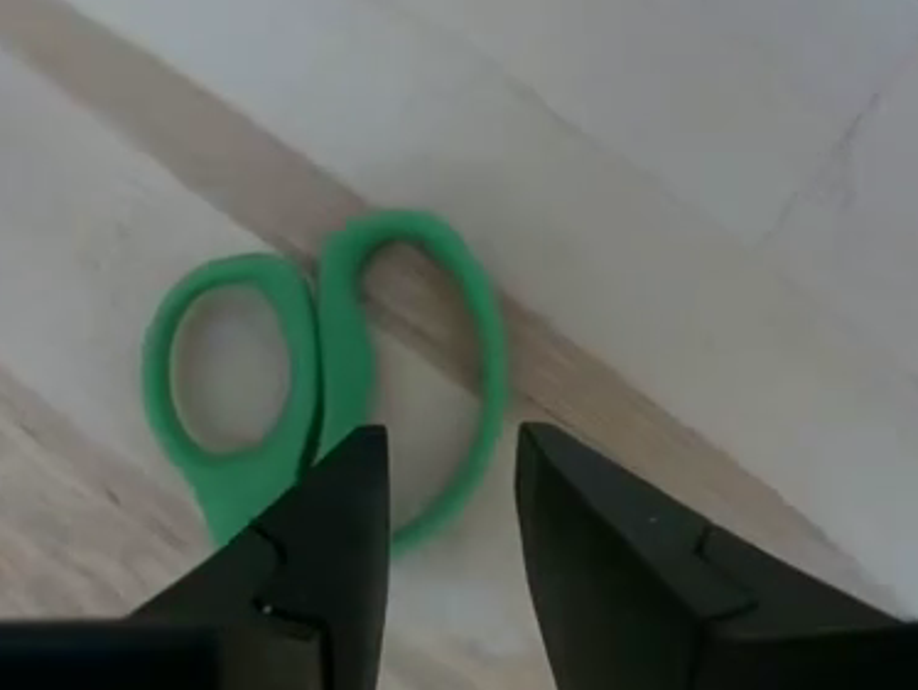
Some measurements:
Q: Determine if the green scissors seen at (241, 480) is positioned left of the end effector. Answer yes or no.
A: Yes
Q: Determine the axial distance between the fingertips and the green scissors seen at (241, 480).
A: 13 mm ahead.
